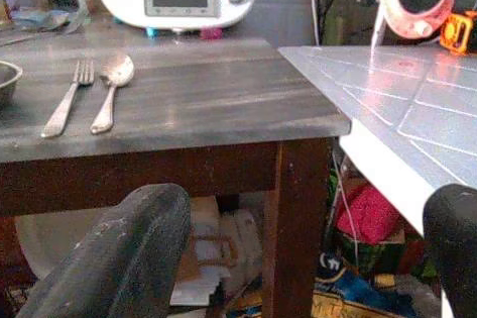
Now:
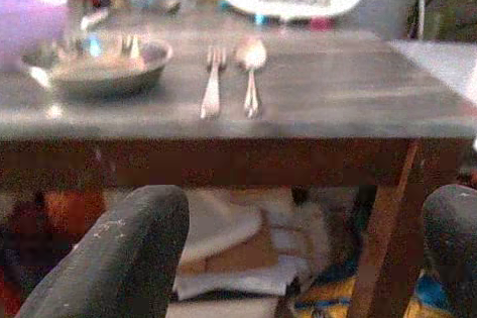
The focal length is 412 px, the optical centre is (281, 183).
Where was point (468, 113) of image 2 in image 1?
[326, 114]
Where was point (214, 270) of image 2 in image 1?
hidden
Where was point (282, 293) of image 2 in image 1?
[207, 303]
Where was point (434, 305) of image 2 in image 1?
[354, 301]
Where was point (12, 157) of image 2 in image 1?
out of view
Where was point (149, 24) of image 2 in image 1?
[30, 44]
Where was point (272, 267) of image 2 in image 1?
[195, 278]
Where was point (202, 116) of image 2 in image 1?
[42, 136]
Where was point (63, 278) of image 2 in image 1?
on the gripper
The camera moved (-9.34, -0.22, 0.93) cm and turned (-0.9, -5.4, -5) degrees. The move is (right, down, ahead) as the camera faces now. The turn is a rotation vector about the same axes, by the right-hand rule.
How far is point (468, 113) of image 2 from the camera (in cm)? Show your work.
Same point in image 1: (326, 114)
Lens distortion: small
With the camera's turn undone = (326, 114) rotated by (0.9, 5.4, 5) degrees = (372, 112)
Disparity in x = 372 - 468 = -96 px
Pixels from centre = 372 - 281 = 91 px
Depth = (focal length * move right - pixels from centre * move ahead) / disparity = (412 * (-9.34) - 91 * 0.93) / (-96) = (-3848.08 - 84.63) / (-96) = -3932.71 / (-96) = 41.0 cm
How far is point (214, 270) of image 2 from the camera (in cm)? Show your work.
Same point in image 1: hidden, so can't triangulate
Depth ~ 80.9 cm
